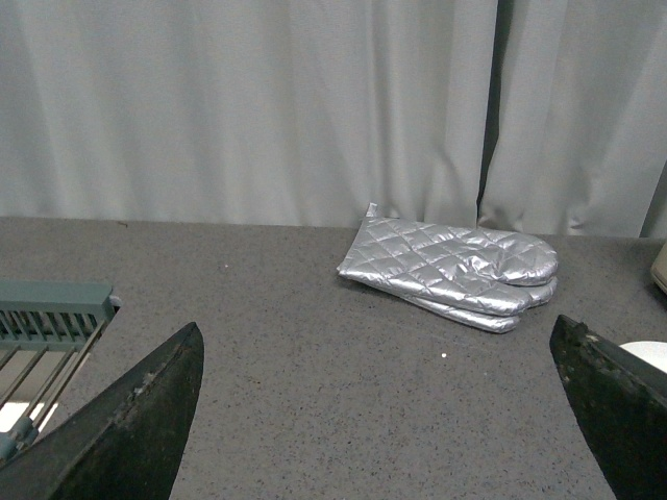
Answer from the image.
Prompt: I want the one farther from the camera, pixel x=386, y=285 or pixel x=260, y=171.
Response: Comparing pixel x=386, y=285 with pixel x=260, y=171, the object at greater depth is pixel x=260, y=171.

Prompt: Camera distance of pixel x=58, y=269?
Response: As far as I can tell, pixel x=58, y=269 is 55.4 cm from the camera.

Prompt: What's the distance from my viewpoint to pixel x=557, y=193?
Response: As far as I can tell, pixel x=557, y=193 is 64.2 cm from the camera.

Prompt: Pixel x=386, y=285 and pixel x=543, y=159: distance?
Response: The Euclidean distance from pixel x=386, y=285 to pixel x=543, y=159 measures 32.0 cm.

